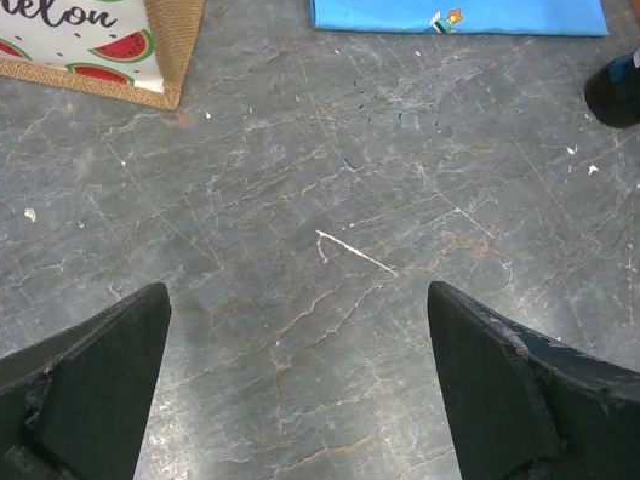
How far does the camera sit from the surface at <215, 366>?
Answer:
approx. 31.8 cm
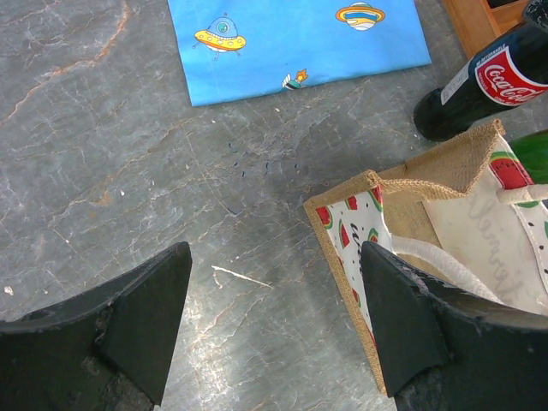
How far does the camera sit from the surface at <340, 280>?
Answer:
approx. 36.0 cm
